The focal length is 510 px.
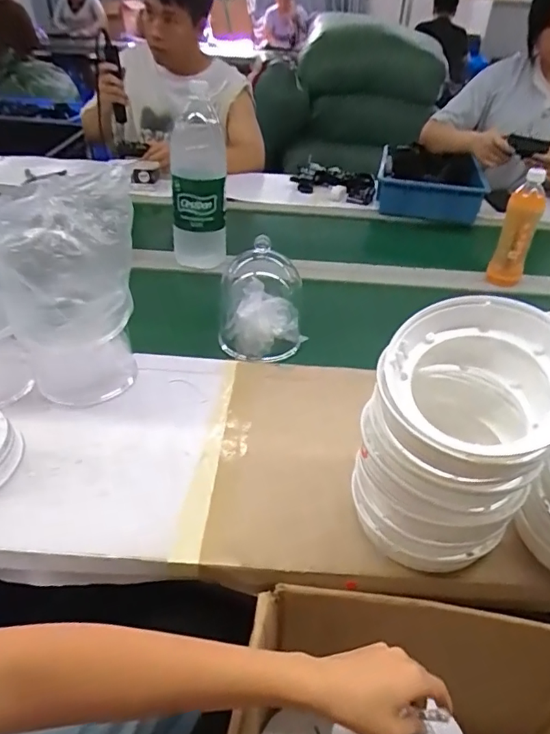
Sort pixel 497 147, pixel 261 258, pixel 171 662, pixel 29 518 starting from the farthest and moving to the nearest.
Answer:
pixel 497 147 > pixel 261 258 > pixel 29 518 > pixel 171 662

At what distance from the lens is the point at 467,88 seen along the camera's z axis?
1322 millimetres

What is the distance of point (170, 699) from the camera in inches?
13.82

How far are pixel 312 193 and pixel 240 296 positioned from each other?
641 millimetres

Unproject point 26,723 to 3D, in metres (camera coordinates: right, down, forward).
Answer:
(-0.156, 0.224, 0.319)

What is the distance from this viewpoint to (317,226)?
1.26m

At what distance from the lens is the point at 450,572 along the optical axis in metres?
0.49

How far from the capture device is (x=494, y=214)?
1213 mm

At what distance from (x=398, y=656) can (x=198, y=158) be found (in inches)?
29.76

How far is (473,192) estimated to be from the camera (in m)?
1.16

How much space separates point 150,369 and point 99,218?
25.0 centimetres

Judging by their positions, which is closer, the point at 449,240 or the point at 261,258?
the point at 261,258

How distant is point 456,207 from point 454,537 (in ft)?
3.05

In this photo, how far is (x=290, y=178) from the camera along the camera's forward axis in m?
1.31

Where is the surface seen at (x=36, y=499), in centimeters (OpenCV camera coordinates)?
(-25.9, 14.3, 54.9)

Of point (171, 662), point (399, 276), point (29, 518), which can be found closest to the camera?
point (171, 662)

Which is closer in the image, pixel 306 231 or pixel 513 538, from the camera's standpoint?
pixel 513 538

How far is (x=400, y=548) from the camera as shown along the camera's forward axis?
0.48 m

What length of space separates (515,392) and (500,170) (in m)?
0.98

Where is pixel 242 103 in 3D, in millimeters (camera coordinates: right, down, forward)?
(-80, -653, 1256)

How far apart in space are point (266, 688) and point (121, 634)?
11.2cm

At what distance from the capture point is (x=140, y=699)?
344 millimetres
